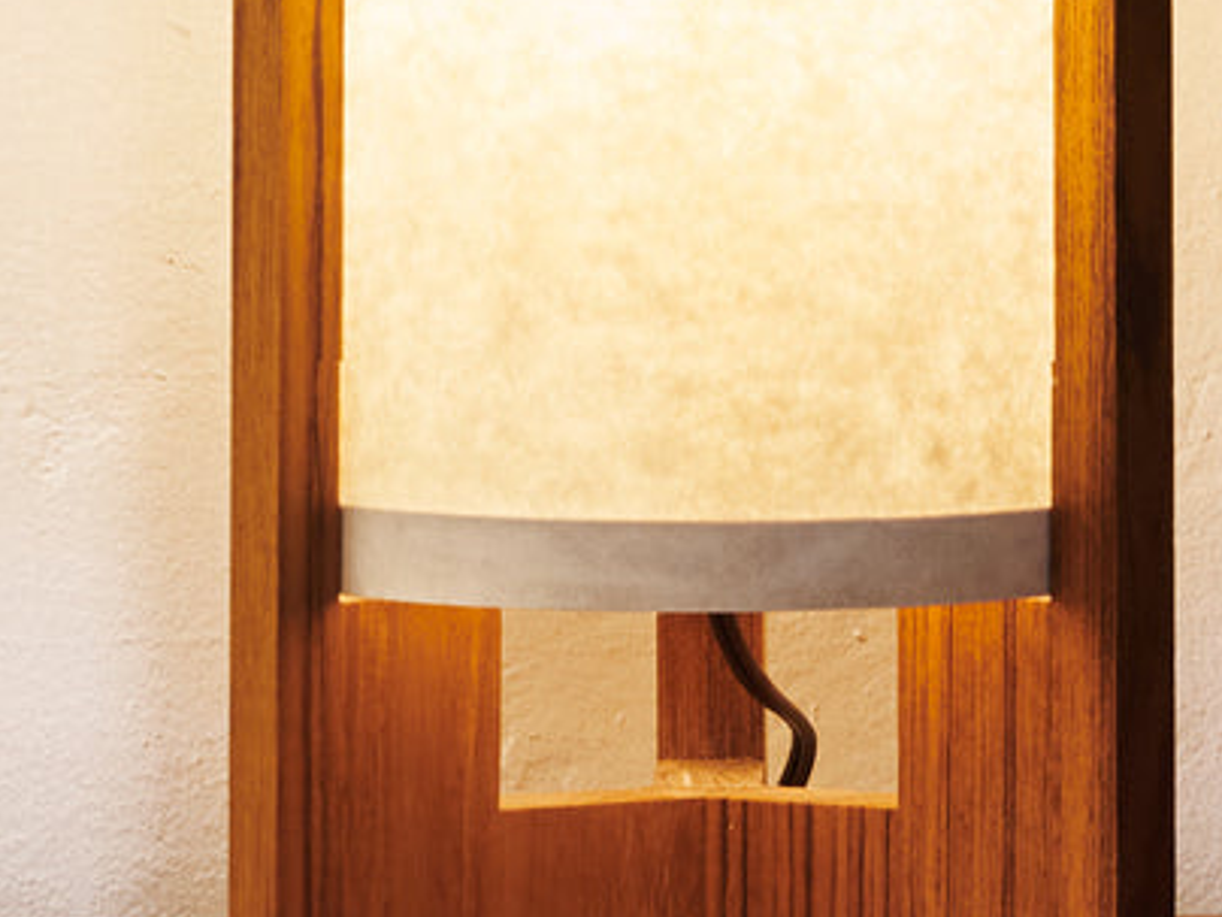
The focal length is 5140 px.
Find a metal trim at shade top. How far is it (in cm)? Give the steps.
Location: (694, 561)
Opposite edges: (343, 561), (1048, 561)
Apparent span = 1048 - 343 = 705 px
Actual span ≈ 12.9 cm
Depth = focal length × actual span / apparent span = 5140 × 12.9 / 705 = 94.1 cm
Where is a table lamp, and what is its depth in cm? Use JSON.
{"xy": [697, 59], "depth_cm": 94.4}
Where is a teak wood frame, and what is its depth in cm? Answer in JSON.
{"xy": [978, 685], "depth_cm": 96.4}
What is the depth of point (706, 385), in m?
0.94
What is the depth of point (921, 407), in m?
0.95
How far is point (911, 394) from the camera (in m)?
0.95
